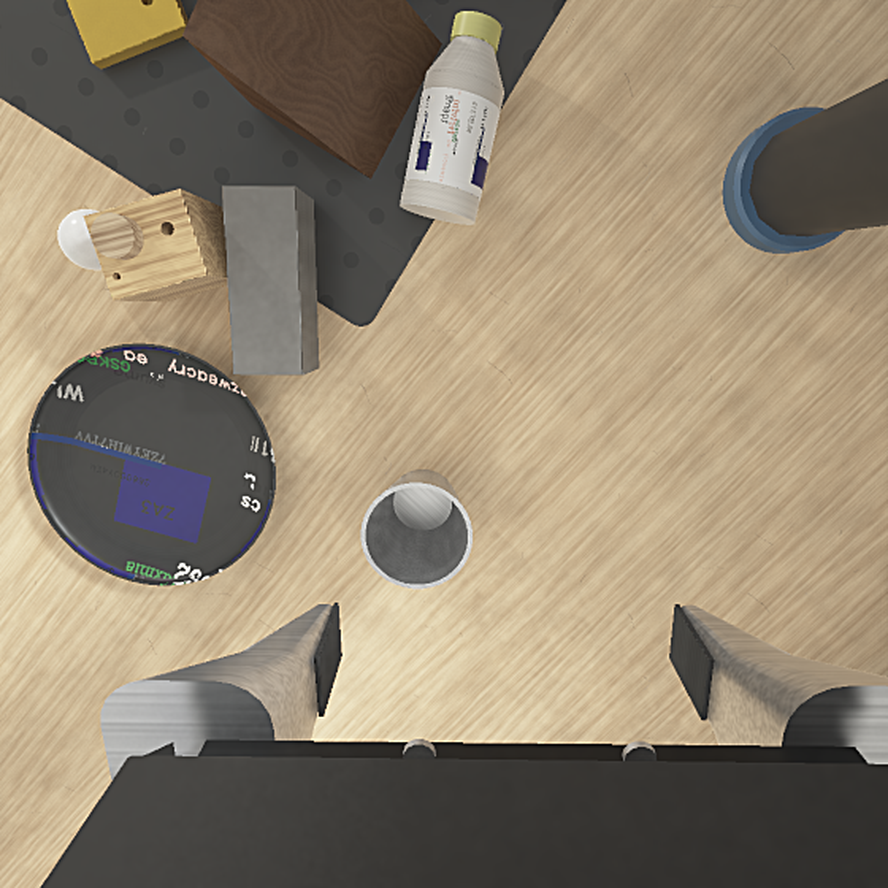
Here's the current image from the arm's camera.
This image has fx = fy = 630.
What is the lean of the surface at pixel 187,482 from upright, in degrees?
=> 90
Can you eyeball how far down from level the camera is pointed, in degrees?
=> 78
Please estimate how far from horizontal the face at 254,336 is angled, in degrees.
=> 0
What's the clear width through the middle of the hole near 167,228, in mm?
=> 8
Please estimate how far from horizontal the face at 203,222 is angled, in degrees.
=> 90
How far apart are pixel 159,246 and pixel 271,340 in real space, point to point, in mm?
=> 85
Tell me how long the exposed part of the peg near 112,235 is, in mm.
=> 12
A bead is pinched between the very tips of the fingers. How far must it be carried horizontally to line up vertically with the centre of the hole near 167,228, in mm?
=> 224
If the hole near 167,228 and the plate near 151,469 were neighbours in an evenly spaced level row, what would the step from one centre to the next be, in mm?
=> 172
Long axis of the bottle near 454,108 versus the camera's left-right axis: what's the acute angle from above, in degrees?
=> 77
